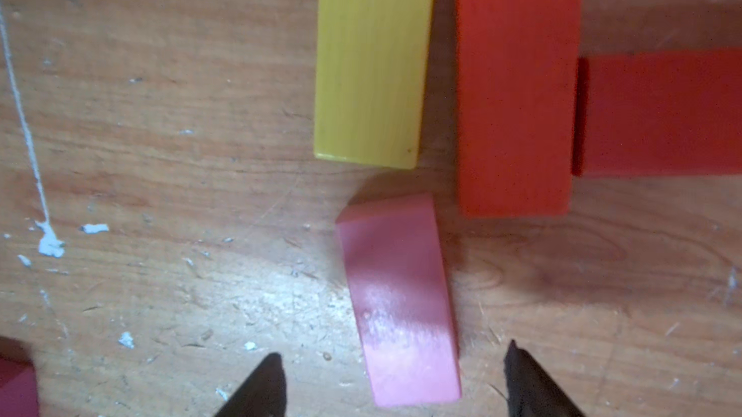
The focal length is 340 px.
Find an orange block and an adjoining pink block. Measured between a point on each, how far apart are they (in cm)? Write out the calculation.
Orange block: pixel (519, 4), depth ≈ 8.6 cm
Adjoining pink block: pixel (388, 231), depth ≈ 10.2 cm
Offset in the image plane ≈ 6.5 cm
Depth offset = 10.2 - 8.6 = 1.6 cm
Distance = sqrt(offset in the image plane^2 + depth offset^2) = sqrt(6.5^2 + 1.6^2) = 6.7 cm
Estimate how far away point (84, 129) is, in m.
0.120
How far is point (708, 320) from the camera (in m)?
0.114
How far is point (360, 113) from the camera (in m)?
0.096
